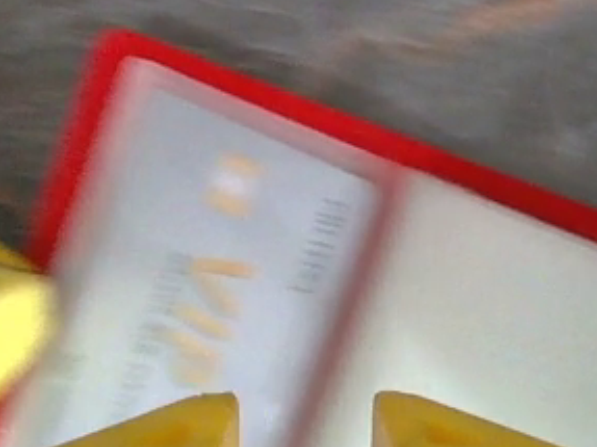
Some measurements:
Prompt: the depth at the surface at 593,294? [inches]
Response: Approximately 4.9 in.

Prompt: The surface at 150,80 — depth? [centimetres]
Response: The depth is 16.7 cm.

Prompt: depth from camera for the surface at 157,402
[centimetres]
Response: About 16.3 cm.

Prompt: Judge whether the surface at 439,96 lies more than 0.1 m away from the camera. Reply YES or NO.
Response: YES

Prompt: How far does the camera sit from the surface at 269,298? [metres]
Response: Approximately 0.153 m.

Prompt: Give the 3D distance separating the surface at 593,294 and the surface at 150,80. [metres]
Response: Roughly 0.095 m in a straight line.

